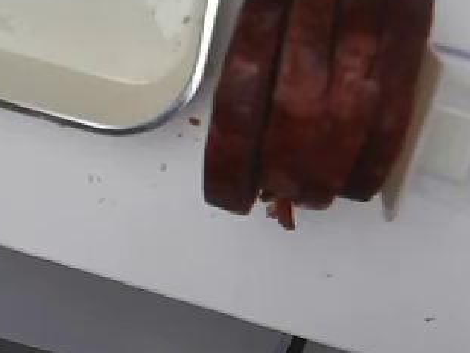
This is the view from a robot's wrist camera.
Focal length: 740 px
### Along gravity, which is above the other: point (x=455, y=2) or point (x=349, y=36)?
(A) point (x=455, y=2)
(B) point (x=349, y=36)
B

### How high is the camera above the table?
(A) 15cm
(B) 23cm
B

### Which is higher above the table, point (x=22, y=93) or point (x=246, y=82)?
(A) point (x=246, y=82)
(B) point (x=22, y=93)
A

